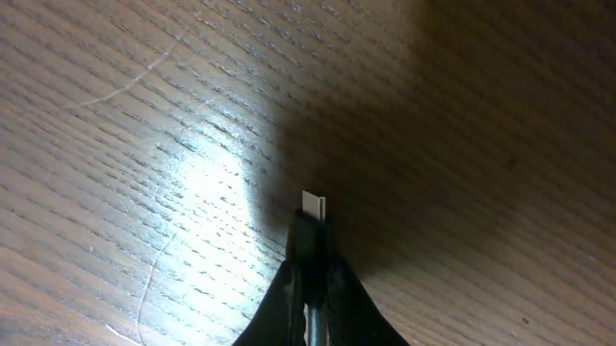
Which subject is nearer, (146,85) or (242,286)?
(146,85)

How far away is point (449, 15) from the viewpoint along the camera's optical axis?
0.072 meters

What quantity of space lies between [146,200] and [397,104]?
2.99 inches

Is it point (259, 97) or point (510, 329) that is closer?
point (259, 97)

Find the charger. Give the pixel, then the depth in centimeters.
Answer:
(310, 231), 8.8 centimeters

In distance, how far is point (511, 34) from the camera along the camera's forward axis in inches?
2.85

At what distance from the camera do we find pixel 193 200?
0.091 m

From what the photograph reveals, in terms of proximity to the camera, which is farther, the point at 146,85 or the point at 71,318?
the point at 71,318

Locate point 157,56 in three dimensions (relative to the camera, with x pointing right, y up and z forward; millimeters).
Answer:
(-37, 29, 78)

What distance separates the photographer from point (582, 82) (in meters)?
0.075

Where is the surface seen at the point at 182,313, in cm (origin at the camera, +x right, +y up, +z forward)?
(-4.2, -4.9, 10.6)

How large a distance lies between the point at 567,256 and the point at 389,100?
7.2 centimetres

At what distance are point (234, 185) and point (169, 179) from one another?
0.061 ft

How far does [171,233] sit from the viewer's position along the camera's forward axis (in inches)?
3.75

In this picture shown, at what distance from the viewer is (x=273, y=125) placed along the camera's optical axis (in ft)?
0.270

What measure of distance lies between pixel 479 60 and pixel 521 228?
0.164ft

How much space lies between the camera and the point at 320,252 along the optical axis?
8.8 centimetres

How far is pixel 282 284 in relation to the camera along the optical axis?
0.265 feet
